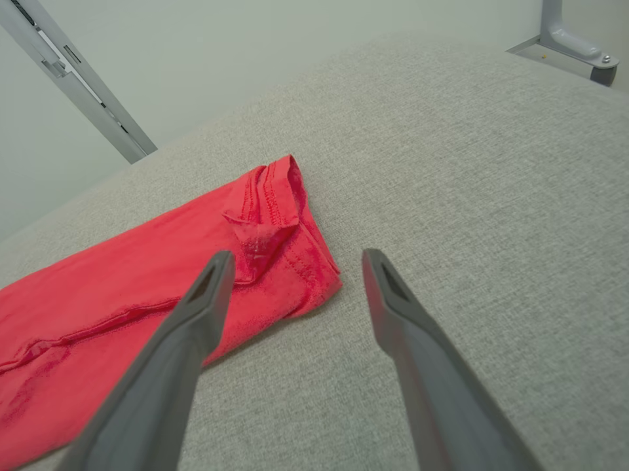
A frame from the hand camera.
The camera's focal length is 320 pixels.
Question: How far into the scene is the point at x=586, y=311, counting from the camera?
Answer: 13.9 cm

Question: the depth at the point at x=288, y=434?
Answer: 14.4 cm

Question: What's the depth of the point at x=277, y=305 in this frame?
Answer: 17.0 cm

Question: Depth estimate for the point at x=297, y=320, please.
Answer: 17.3 cm

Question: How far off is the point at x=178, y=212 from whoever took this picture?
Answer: 24.9 cm

